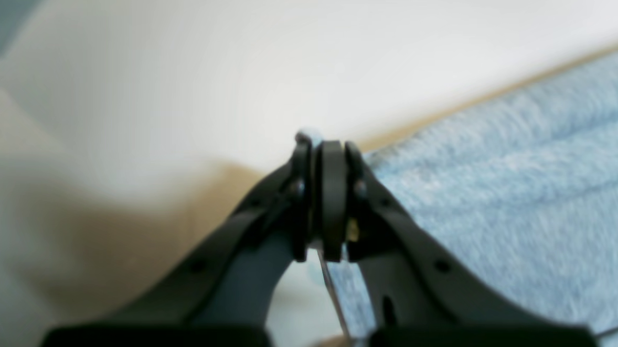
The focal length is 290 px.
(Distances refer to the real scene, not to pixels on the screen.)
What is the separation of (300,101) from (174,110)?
0.322 feet

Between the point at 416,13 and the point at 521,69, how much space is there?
70mm

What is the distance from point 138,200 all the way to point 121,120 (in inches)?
2.54

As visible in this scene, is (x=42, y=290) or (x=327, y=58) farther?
(x=42, y=290)

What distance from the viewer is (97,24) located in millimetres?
230

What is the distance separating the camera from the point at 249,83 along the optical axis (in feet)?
0.662

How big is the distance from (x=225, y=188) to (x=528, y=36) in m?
0.217

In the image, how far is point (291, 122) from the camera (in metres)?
0.197

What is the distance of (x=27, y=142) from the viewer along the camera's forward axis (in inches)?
10.27

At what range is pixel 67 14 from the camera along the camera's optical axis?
237 millimetres

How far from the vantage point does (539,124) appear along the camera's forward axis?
0.159 m

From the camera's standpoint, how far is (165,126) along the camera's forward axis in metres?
0.222

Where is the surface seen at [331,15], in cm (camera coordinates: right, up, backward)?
(1.5, 10.2, -18.4)

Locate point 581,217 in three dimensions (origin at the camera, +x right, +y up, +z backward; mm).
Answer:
(164, -27, -161)

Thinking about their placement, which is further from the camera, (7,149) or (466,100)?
(7,149)

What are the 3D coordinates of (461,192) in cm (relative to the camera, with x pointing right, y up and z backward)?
(9.1, -1.1, -16.6)

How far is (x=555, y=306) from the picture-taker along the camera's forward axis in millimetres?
169

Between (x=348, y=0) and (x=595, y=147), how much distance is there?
172 millimetres

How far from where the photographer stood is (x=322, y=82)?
189 mm

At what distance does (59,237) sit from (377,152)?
288mm

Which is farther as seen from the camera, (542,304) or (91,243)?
(91,243)
